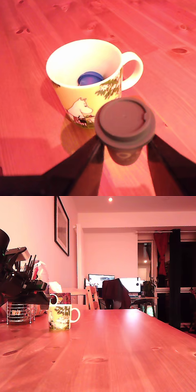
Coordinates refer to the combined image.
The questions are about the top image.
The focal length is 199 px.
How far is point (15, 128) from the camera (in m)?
0.25
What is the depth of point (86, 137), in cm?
23.9
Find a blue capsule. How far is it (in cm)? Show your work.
Pixel: (89, 78)
Edges: (77, 81), (100, 75)
Apparent size = √((100 − 77)² + (81 − 75)²) = 24 px
Real size ≈ 3.1 cm
Distance = focal length × real size ÷ apparent size = 199 × 3.1 ÷ 24 = 25.7 cm
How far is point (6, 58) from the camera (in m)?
0.36
